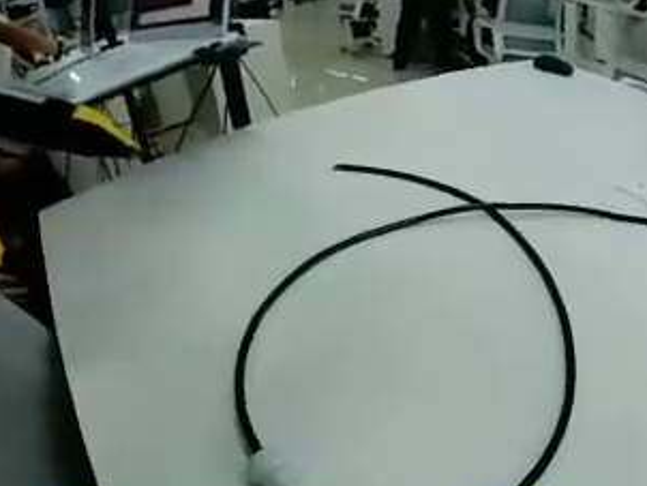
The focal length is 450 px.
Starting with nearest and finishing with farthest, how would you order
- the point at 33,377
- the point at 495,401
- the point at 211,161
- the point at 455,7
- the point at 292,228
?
1. the point at 495,401
2. the point at 33,377
3. the point at 292,228
4. the point at 211,161
5. the point at 455,7

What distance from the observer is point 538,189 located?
45.0cm

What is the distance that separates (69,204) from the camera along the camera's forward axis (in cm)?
53.8

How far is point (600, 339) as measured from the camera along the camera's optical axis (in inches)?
10.76

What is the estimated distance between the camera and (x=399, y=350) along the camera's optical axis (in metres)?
0.286

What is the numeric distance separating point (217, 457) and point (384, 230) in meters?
0.244

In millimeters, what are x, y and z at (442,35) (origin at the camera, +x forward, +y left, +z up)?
(3135, -912, 1618)

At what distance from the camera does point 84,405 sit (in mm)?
266

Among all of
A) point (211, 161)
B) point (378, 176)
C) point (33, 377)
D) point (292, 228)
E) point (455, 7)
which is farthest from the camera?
point (455, 7)

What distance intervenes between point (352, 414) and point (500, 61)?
2683 mm

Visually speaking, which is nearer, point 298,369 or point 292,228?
point 298,369

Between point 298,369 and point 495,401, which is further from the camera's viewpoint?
point 298,369

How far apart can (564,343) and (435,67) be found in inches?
141.91

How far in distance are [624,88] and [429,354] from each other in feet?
3.163

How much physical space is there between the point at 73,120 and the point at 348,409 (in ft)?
0.794

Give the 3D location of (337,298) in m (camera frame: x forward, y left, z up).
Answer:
(0.335, -0.010, -0.041)

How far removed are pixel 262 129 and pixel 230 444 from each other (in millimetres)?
507

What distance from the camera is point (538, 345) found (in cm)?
27.7

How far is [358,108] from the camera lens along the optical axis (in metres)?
0.699

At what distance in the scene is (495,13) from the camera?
90.01 inches

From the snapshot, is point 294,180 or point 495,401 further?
point 294,180

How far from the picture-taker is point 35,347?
12.11 inches

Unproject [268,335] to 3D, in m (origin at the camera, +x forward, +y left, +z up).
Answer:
(0.309, 0.038, -0.064)
